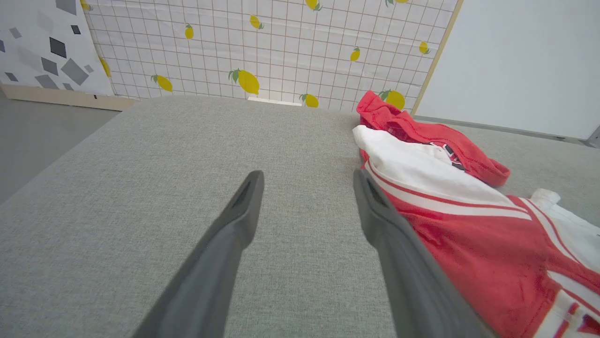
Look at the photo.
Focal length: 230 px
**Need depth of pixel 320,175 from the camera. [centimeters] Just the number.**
25.9

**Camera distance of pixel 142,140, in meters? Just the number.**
0.290

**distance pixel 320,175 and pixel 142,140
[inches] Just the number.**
9.1

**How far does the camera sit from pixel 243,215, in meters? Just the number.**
0.081

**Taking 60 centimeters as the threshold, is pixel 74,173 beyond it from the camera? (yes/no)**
No

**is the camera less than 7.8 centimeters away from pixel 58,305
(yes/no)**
No

